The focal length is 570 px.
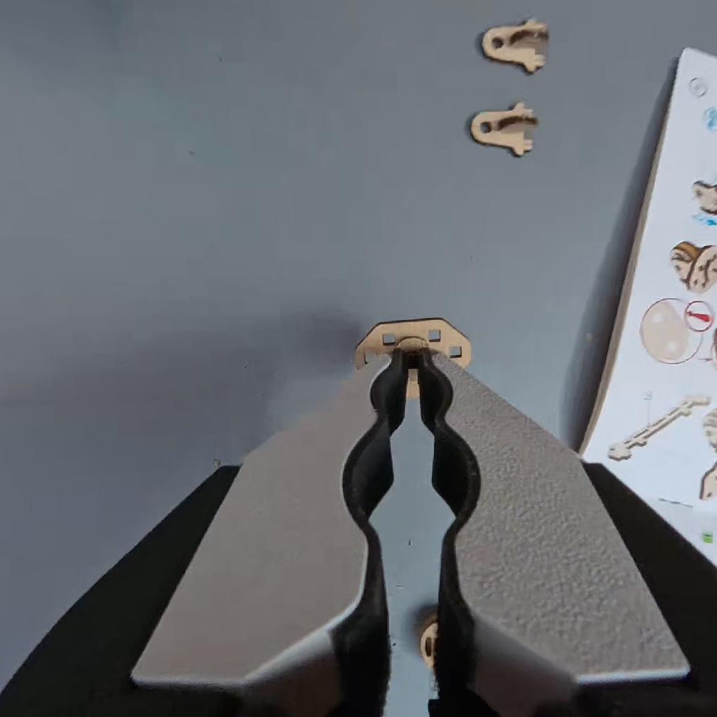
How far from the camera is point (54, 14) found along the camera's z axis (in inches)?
7.85

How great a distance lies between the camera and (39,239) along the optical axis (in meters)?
0.199

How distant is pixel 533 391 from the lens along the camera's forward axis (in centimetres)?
19.4

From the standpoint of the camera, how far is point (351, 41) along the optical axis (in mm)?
198

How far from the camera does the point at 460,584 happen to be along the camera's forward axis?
0.072 meters

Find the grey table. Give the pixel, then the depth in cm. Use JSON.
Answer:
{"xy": [106, 202], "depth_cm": 19.8}

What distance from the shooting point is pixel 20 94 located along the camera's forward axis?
0.199m

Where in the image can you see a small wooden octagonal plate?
[387,340]

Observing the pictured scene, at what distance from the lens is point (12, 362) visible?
19.8 cm

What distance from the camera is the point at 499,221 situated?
196mm

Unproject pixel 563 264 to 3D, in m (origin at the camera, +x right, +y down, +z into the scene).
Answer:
(0.073, -0.031, 0.195)
